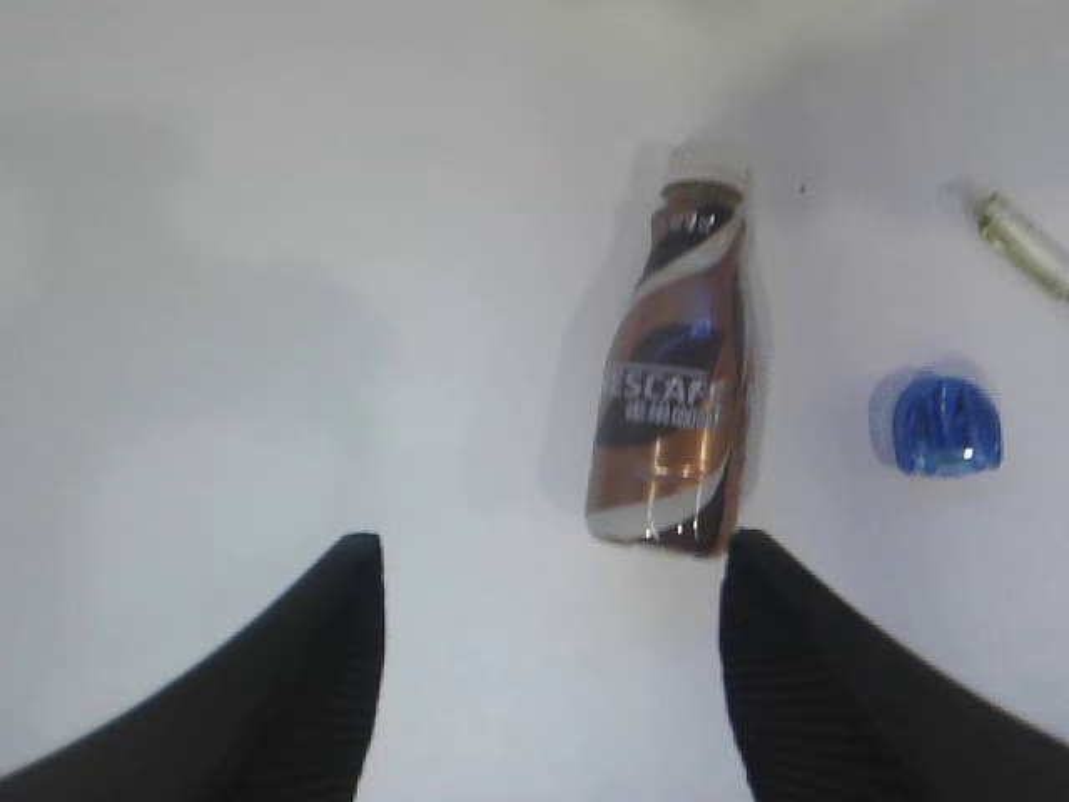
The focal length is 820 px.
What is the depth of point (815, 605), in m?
0.095
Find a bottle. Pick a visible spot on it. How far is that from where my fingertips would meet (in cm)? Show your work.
Where the fingertips would meet: at (551, 590), depth ≈ 12.0 cm
Bottle: at (670, 441), depth ≈ 29.4 cm
Forward = object depth − fingertip depth = 29.4 − 12.0 = 17.4 cm
Right of the fingertips ≈ 4.6 cm
Down from the fingertips ≈ -0.7 cm
Distance = √(forward² + right² + down²) = √(17.4² + 4.6² + (-0.7)²) = 18.0 cm
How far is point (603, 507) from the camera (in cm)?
30.3
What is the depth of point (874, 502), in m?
0.340
